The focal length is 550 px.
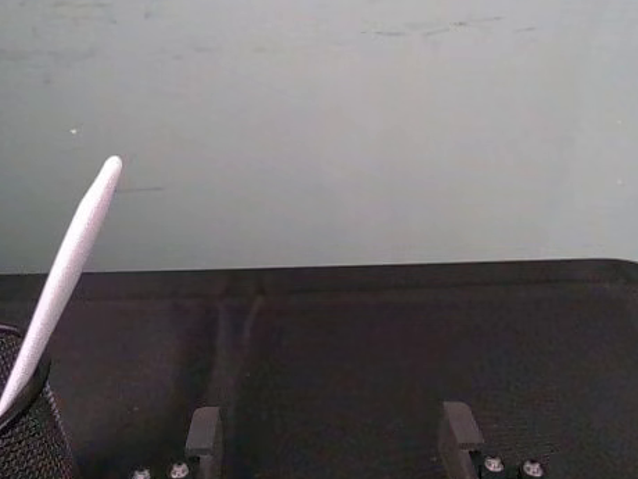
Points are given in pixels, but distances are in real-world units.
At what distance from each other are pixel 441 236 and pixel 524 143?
0.167 meters

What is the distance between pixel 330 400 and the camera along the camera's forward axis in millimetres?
331

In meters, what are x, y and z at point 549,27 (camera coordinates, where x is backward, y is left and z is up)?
(-0.644, -0.271, 0.250)

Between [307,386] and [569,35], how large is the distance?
54.4 cm

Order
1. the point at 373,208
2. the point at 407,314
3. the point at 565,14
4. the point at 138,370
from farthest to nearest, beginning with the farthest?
the point at 373,208
the point at 565,14
the point at 407,314
the point at 138,370

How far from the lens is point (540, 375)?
345 mm

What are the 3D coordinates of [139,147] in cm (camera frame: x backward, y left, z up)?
(-72.6, 24.4, 12.4)

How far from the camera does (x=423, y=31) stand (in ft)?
2.128

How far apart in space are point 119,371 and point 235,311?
3.61 inches

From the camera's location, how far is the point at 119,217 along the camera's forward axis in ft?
2.555

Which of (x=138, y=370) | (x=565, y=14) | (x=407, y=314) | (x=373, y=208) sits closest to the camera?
(x=138, y=370)

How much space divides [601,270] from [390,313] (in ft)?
0.571

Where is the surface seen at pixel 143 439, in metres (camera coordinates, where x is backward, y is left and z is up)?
(-0.314, 0.102, -0.116)

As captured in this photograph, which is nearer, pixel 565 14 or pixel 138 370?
pixel 138 370

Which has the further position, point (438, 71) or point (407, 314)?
point (438, 71)

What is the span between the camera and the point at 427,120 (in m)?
0.701

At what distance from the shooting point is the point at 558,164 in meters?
0.728

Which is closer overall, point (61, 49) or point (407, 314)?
point (407, 314)

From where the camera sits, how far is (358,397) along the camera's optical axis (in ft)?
1.092

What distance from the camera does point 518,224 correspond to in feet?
2.536

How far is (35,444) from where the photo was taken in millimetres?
207

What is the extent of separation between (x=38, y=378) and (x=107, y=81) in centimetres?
56.6

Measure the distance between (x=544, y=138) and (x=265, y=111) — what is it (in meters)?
0.360
